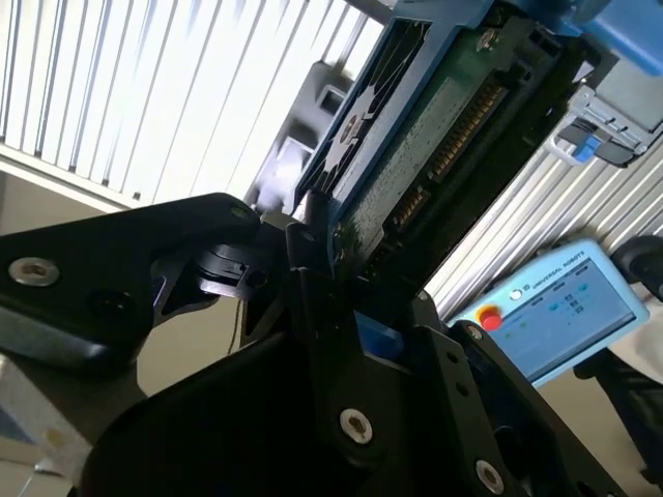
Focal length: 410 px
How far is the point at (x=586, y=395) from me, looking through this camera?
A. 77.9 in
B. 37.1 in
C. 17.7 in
A
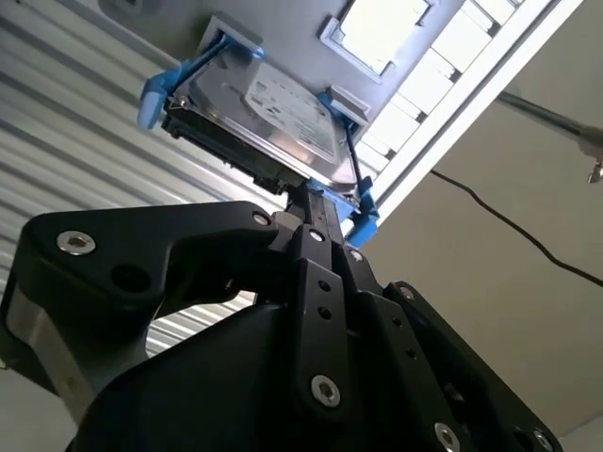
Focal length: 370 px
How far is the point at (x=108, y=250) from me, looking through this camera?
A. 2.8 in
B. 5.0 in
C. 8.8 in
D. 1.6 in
A
